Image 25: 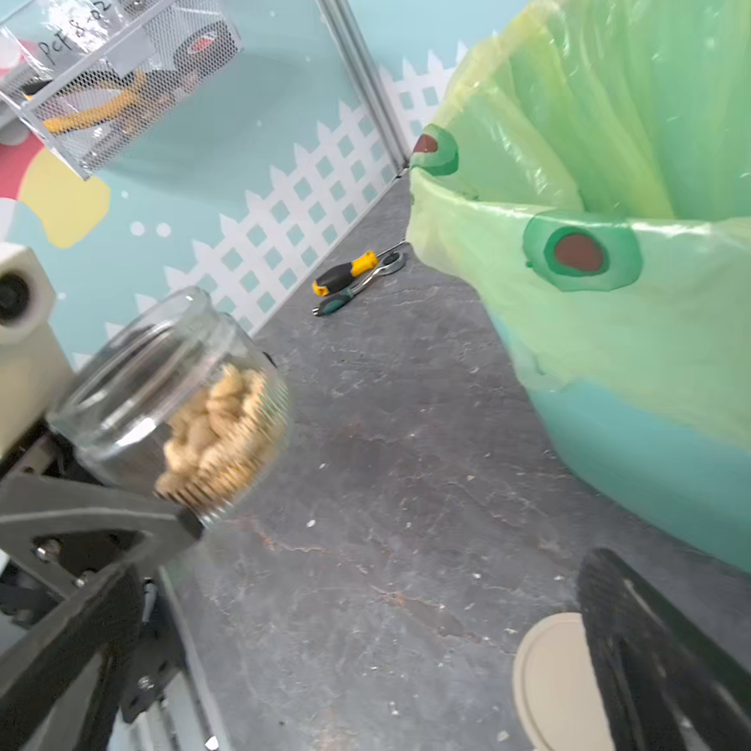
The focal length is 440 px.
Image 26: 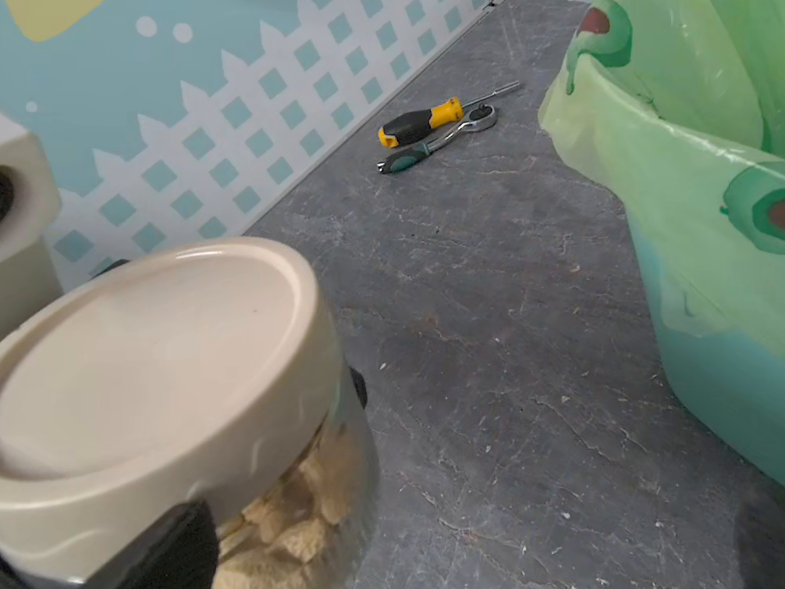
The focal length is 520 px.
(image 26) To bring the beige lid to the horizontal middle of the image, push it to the right.
